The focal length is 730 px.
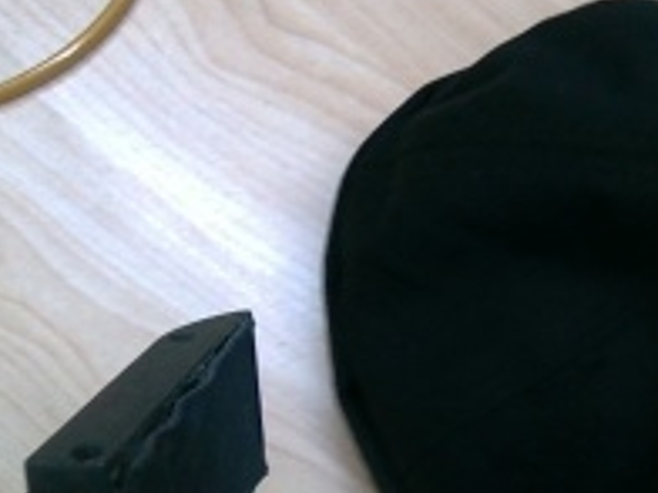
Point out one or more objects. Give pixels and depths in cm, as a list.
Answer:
- black cloth cap (616, 320): 14.7 cm

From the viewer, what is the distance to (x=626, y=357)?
5.74 inches

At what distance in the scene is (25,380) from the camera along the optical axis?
0.226 metres

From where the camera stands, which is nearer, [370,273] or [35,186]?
[370,273]

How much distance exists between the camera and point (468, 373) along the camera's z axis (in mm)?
165

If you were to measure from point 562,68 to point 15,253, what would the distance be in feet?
0.556

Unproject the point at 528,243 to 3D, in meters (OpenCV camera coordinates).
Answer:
(0.044, -0.001, 0.157)

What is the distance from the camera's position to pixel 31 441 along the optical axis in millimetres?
219

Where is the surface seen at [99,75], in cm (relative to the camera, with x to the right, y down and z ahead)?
(-7.3, -5.5, 26.1)

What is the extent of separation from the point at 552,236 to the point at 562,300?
0.047ft

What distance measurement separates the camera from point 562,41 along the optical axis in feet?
0.573

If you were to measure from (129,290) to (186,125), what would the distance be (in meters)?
0.058

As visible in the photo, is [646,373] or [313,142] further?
[313,142]

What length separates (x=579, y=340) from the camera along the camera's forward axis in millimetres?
151

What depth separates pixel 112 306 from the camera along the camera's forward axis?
0.234m

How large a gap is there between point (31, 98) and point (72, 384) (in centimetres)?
9.4

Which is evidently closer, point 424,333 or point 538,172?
point 538,172

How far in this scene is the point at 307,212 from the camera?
0.244 meters
